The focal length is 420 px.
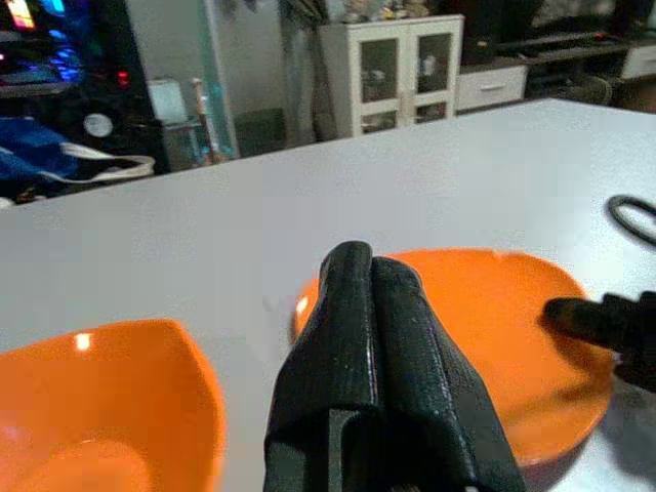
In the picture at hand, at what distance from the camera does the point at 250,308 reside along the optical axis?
35.6 cm

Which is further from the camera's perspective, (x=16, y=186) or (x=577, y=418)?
(x=16, y=186)

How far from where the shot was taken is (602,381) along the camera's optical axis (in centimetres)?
25.2

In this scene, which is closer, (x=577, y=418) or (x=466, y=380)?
(x=466, y=380)

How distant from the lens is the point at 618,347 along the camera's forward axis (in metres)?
0.248

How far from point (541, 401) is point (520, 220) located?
0.263 m

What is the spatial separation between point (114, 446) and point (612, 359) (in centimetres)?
31.3

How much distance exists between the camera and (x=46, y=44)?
100.8 cm

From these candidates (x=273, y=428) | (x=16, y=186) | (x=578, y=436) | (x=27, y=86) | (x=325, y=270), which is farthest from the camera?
(x=27, y=86)

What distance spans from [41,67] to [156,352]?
3.617ft

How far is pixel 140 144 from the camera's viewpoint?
0.966 meters

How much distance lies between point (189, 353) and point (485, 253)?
26.7 cm

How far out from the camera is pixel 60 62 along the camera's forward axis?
3.383ft

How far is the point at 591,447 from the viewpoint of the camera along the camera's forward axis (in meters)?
0.223

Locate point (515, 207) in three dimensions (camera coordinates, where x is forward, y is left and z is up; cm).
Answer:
(49.6, -21.9, 4.5)

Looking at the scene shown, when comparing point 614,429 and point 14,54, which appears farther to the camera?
point 14,54

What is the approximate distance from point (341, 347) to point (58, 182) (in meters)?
0.860

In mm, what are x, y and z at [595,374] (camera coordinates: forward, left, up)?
(258, -165, -82)

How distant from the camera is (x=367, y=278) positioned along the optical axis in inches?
3.24

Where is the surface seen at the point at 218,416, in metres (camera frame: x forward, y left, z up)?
(0.200, 0.055, -0.083)

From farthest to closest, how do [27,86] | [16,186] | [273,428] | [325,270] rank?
1. [27,86]
2. [16,186]
3. [325,270]
4. [273,428]

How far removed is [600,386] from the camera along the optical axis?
0.249 m

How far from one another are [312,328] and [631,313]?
0.824ft
